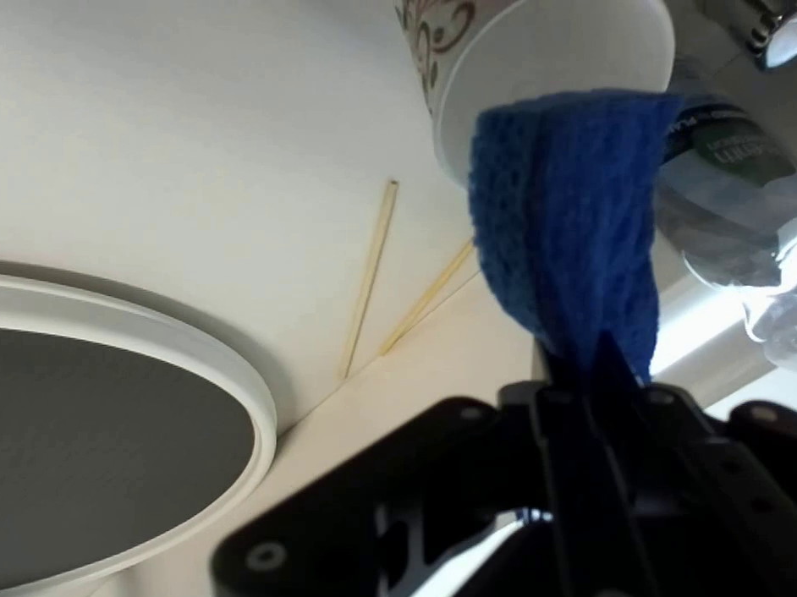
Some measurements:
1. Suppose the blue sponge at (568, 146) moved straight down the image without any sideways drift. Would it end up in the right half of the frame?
yes
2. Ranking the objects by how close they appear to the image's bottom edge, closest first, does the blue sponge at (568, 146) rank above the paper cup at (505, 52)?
yes
